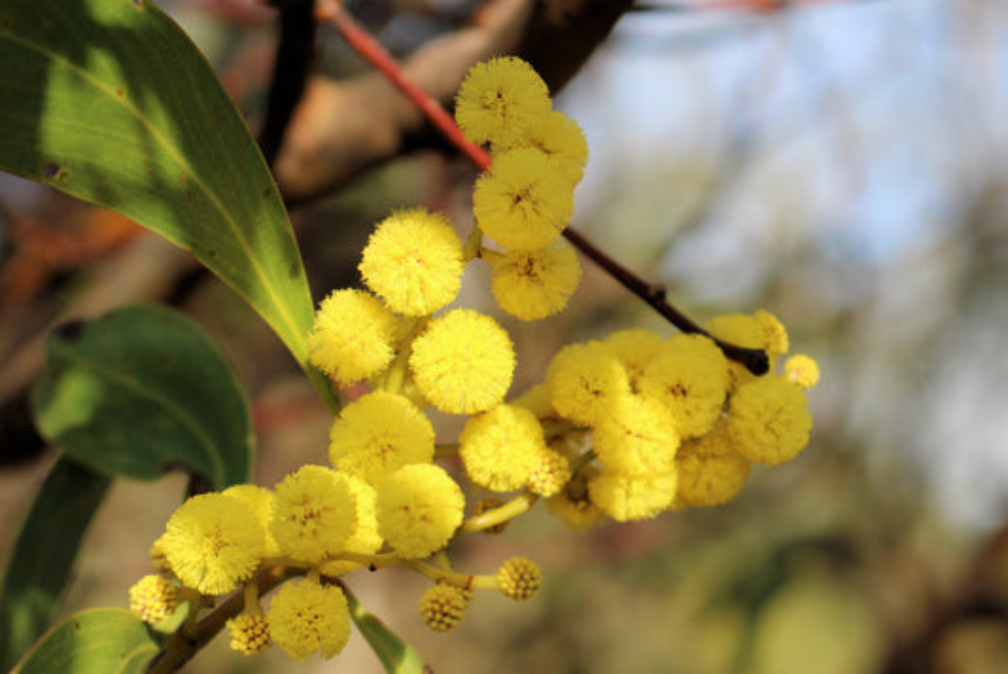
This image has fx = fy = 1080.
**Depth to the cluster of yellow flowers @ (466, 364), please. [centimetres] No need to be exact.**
About 10 centimetres from the camera.

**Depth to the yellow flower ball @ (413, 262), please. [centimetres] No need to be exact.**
About 10 centimetres from the camera.

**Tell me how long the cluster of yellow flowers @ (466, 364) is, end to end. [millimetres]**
Around 66 millimetres, longest side.

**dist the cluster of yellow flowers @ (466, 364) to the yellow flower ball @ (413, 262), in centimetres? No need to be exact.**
It comes to 1 centimetre.

